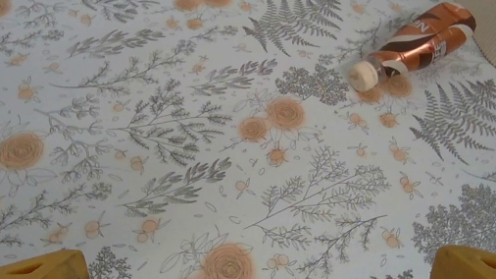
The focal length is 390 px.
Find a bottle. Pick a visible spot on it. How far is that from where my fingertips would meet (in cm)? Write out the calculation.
Where the fingertips would meet: pixel (259, 268), depth ~ 9.3 cm
Bottle: pixel (444, 27), depth ~ 44.1 cm
Ahead = object depth - fingertip depth = 44.1 - 9.3 = 34.8 cm
Right of the fingertips ~ 22.0 cm
Down from the fingertips ~ -14.5 cm
Distance = sqrt(ahead**2 + right**2 + down**2) = sqrt(34.8**2 + 22.0**2 + (-14.5)**2) = 43.6 cm
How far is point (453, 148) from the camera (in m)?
0.423
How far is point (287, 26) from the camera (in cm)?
49.2
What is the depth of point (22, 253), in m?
0.311
